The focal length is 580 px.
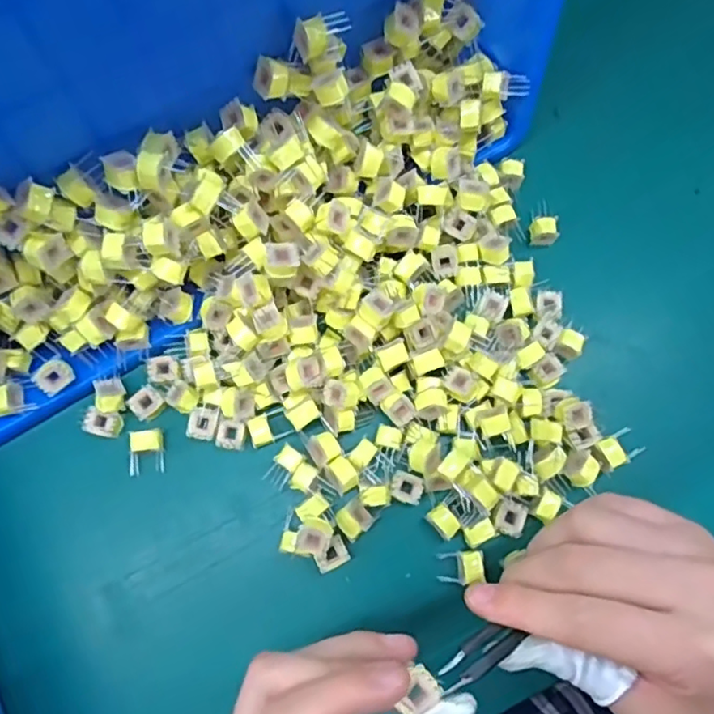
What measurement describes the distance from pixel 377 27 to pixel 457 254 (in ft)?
0.405

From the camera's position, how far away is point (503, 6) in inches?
11.71

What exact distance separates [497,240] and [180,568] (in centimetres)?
24.1

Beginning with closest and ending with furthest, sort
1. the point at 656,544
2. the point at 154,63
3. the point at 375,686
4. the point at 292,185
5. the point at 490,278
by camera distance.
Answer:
the point at 375,686
the point at 656,544
the point at 154,63
the point at 292,185
the point at 490,278

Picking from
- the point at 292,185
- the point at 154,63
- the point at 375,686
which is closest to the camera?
the point at 375,686

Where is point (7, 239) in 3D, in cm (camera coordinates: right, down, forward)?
(-15.6, -5.3, 26.1)

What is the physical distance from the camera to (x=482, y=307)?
1.020 ft

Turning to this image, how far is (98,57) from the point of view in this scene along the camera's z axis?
0.234 metres

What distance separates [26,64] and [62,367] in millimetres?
145

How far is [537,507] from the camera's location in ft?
0.973

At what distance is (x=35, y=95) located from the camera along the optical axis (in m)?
0.234

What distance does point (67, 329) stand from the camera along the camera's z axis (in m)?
0.294

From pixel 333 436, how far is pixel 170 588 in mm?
111

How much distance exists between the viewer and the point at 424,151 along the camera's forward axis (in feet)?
1.061

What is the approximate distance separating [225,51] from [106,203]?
0.291 feet

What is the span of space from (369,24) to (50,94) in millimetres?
157

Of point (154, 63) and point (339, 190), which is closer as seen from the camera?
point (154, 63)

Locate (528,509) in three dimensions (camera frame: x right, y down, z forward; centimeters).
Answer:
(8.7, 7.8, 29.8)

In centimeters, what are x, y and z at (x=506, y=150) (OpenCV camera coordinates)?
(9.0, -12.4, 35.1)

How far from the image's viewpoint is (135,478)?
1.006 feet

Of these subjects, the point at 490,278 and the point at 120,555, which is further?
the point at 490,278

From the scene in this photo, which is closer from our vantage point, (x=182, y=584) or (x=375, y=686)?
(x=375, y=686)

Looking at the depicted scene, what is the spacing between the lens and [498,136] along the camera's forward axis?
1.137ft
